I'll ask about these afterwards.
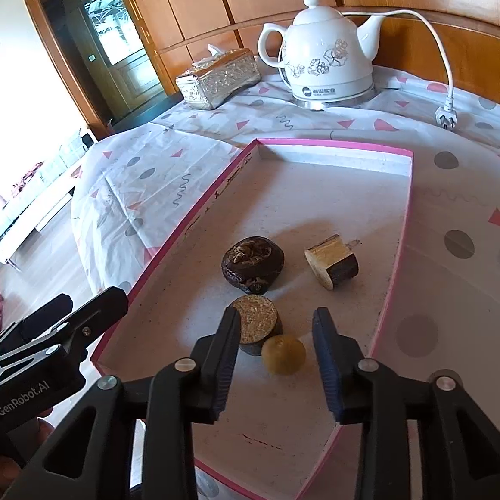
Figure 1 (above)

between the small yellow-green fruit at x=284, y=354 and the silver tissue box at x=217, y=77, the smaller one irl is the small yellow-green fruit.
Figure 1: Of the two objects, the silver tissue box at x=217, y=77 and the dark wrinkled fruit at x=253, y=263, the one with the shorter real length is the dark wrinkled fruit.
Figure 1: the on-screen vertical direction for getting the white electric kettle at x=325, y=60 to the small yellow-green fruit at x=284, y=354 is down
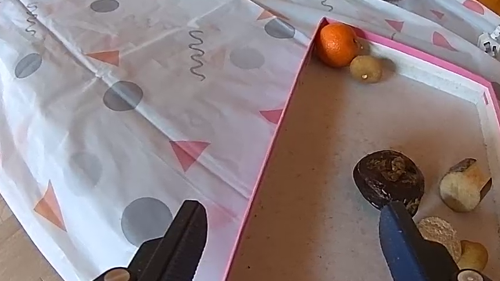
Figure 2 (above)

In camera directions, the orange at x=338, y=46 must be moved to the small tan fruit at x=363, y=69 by 22 mm to the right, 19 mm down and 1 mm forward.
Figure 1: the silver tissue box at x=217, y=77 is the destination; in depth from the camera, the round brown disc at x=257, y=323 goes farther
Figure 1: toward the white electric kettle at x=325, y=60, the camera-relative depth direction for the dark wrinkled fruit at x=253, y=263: farther
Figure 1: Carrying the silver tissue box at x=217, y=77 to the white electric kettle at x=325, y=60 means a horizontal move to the right in the frame.
